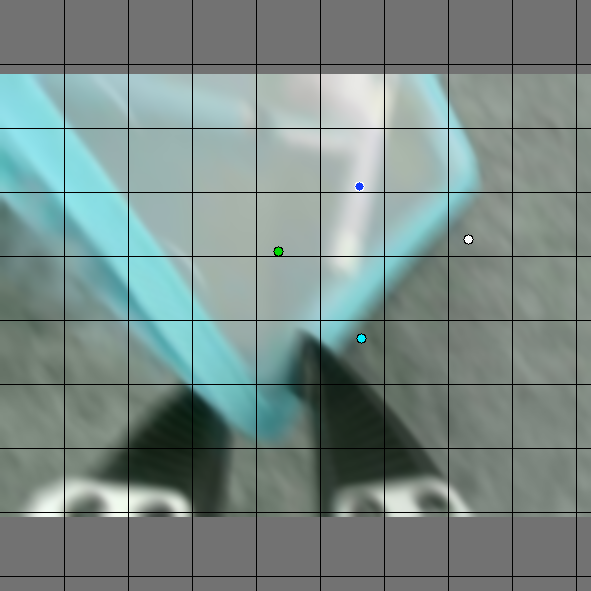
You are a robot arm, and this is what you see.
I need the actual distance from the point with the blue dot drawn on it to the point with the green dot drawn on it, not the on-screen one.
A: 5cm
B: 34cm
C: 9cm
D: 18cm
A

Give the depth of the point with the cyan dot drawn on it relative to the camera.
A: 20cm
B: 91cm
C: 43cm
A

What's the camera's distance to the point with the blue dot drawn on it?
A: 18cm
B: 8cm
A

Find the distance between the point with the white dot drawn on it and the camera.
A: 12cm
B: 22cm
B

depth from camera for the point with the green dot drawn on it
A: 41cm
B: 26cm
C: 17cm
C

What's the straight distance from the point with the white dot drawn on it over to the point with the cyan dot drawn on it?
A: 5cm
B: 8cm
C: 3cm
B

